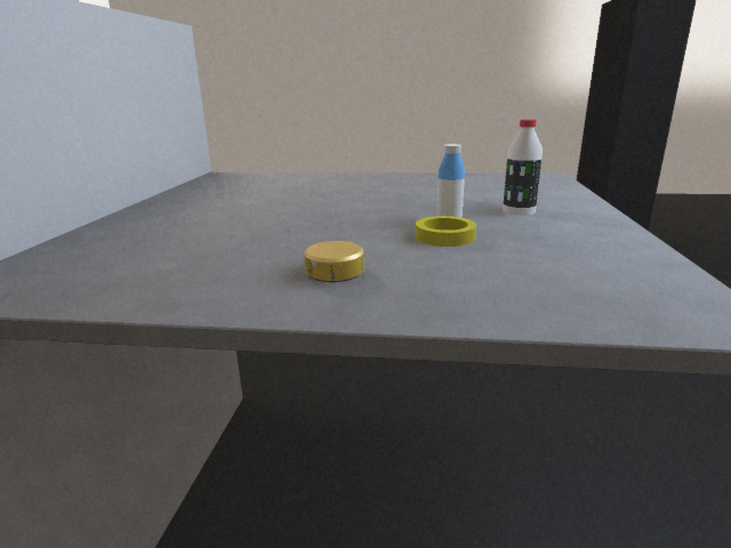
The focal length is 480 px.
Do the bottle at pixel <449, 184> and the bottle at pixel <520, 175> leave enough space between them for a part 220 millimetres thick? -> No.
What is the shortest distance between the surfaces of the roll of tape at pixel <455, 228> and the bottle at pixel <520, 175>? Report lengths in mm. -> About 160 millimetres.
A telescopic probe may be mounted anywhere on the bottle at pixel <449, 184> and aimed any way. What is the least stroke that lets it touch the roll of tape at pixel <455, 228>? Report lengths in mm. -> About 16 millimetres.
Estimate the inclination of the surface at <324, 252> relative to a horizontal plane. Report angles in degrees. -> About 1°.
